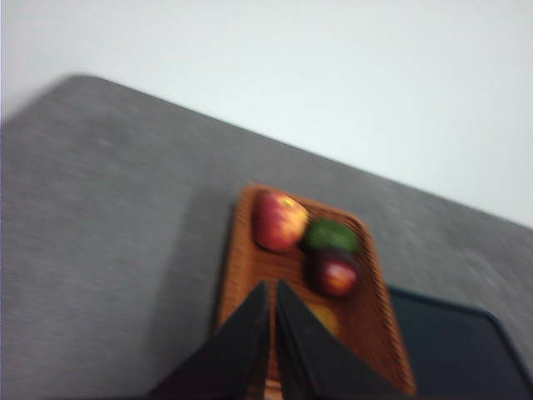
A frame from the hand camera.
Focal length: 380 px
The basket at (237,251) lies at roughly 41.1 cm from the camera.
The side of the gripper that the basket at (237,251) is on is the left.
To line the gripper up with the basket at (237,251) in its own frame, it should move 3.9 cm to the left and 12.5 cm down.
